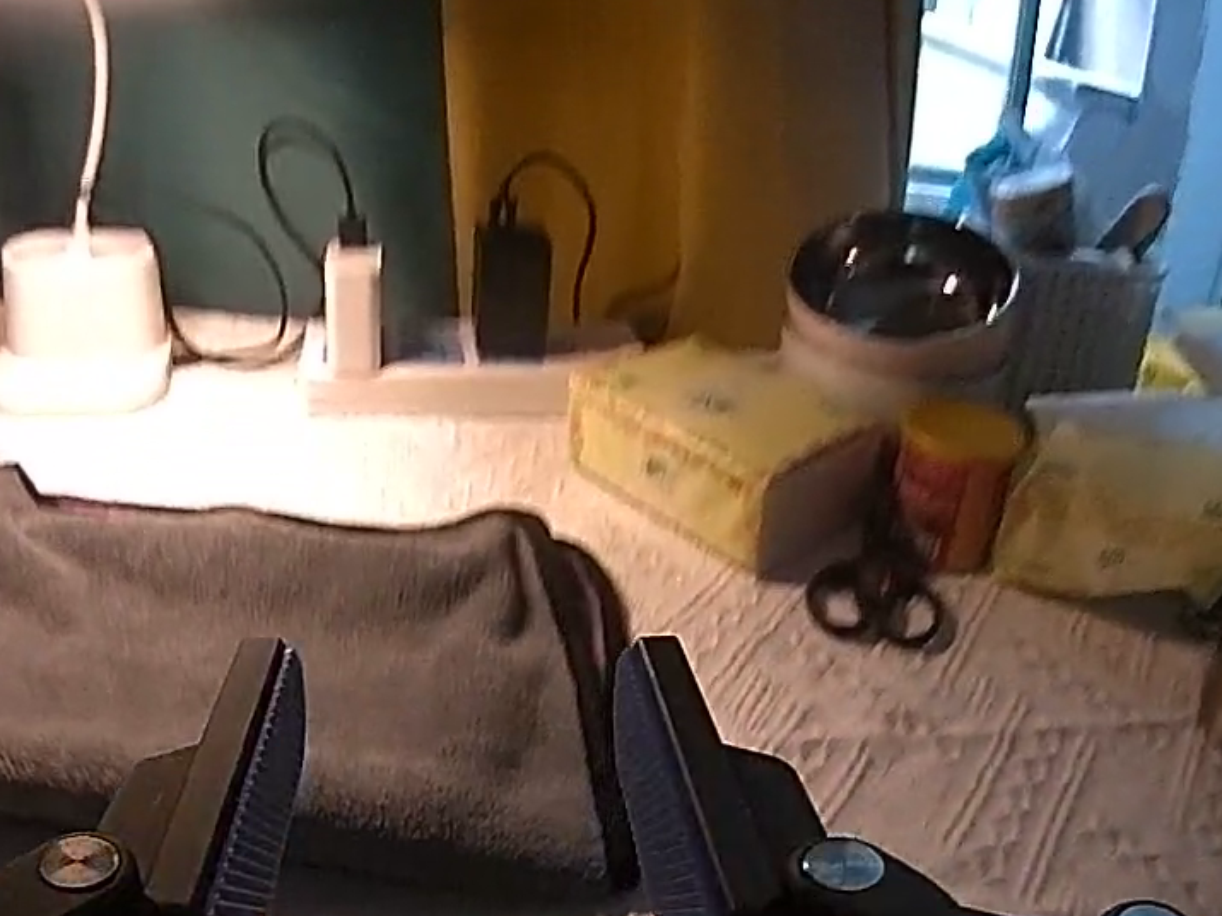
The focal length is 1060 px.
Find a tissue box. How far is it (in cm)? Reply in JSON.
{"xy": [723, 446], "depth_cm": 43.7}
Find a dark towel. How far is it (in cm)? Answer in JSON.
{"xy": [29, 646], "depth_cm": 36.1}
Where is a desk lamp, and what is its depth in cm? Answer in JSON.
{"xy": [88, 323], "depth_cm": 56.7}
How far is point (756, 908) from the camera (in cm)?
7.3
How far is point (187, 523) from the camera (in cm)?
43.1
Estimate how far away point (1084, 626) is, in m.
0.392
